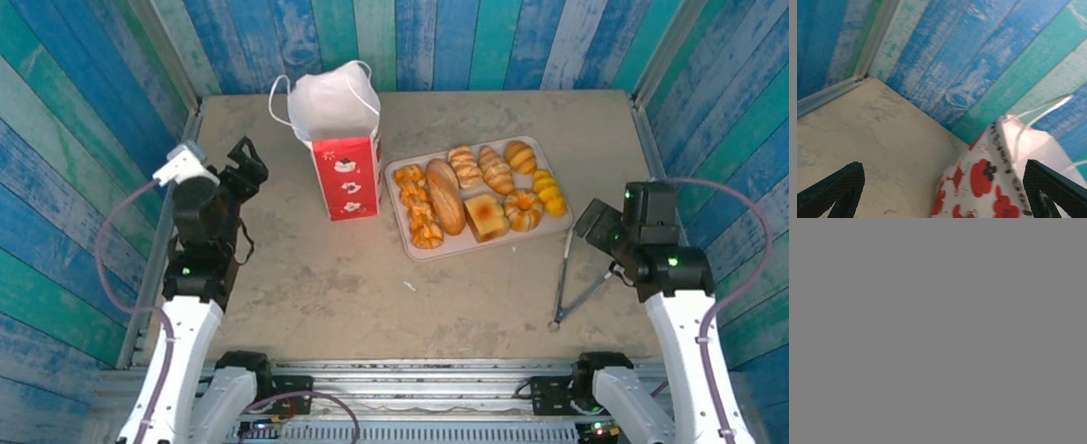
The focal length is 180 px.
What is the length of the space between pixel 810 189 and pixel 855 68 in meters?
0.586

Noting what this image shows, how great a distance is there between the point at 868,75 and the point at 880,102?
0.147 meters

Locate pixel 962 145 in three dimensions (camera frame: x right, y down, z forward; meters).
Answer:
(0.067, 0.125, 0.613)

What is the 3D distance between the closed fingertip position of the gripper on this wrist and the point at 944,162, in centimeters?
43.2

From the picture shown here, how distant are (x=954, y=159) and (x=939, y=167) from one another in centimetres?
7.3

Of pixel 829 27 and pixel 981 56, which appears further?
pixel 981 56

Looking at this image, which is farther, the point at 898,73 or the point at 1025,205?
the point at 898,73

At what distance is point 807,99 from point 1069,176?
1.851ft

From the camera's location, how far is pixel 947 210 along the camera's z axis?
0.313 meters

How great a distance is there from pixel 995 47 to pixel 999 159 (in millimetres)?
351

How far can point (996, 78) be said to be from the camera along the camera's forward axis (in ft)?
1.748

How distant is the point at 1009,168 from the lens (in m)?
0.226

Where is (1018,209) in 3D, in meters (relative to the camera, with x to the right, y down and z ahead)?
(0.088, 0.116, 0.203)

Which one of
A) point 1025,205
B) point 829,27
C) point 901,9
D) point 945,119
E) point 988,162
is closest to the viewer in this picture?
point 1025,205

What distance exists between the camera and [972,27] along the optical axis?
1.593ft

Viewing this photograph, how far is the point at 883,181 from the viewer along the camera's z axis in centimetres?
37.2

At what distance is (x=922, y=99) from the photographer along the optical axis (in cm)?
62.1

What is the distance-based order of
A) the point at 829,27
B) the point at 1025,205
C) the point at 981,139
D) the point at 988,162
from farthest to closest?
the point at 829,27 > the point at 981,139 > the point at 988,162 > the point at 1025,205

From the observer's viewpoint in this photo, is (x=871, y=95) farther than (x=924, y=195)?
Yes

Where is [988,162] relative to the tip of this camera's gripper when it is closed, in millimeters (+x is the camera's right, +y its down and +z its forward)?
(70, 50, 179)

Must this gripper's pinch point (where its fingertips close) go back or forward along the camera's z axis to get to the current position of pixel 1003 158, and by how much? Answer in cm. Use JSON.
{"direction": "forward", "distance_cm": 14.6}

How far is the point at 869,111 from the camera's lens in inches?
18.93

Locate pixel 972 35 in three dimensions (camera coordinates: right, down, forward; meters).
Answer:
(0.083, -0.207, 0.495)

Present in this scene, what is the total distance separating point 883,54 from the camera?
1.897ft

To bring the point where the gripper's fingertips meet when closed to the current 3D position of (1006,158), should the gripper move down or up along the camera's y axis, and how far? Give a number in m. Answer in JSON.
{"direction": "down", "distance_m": 0.033}

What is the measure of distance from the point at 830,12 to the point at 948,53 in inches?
12.01

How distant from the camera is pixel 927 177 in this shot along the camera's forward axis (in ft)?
1.447
